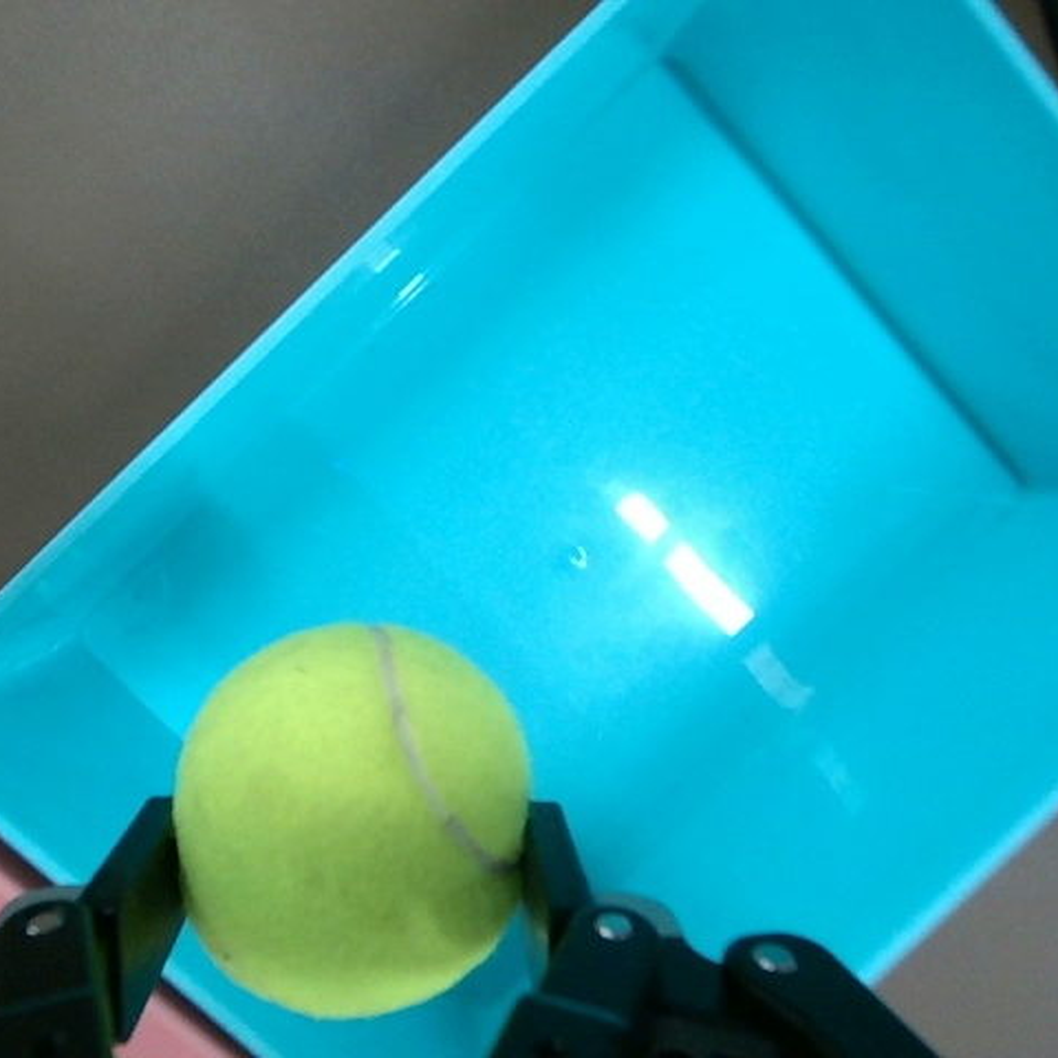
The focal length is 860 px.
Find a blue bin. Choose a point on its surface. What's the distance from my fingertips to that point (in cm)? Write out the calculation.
Where the fingertips would meet: pixel (359, 843), depth: about 16.4 cm
Blue bin: pixel (702, 406), depth: about 32.4 cm
Ahead = object depth - fingertip depth = 32.4 - 16.4 = 16.0 cm
Right of the fingertips: about 12.0 cm
Down from the fingertips: about -10.8 cm
Straight-line distance = sqrt(ahead^2 + right^2 + down^2) = sqrt(16.0^2 + 12.0^2 + (-10.8)^2) = 22.7 cm
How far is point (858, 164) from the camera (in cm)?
27.0
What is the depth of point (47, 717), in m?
0.257
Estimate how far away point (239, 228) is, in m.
0.300
